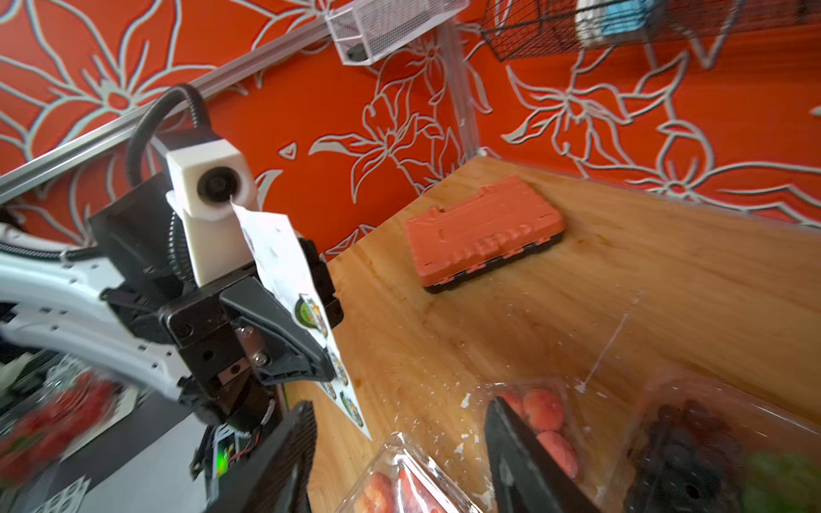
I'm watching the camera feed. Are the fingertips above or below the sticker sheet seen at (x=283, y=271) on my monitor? In the shot, the fingertips are below the sticker sheet seen at (x=283, y=271).
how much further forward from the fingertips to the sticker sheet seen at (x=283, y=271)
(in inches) 2.5 in in the pointing direction.
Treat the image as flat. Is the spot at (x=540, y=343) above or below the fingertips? In the image, the spot at (x=540, y=343) is above the fingertips.
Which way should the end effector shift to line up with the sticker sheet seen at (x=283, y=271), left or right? I'd say left.
